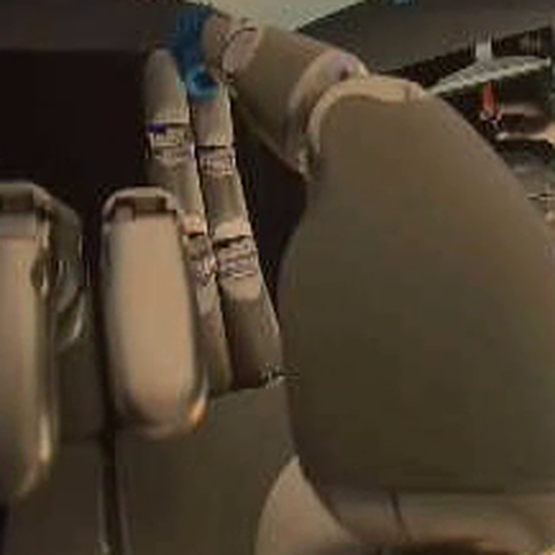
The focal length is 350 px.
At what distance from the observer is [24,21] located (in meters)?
0.141

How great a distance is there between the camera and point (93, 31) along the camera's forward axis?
0.184 meters

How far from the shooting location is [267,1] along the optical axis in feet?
0.622

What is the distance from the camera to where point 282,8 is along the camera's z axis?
0.208m
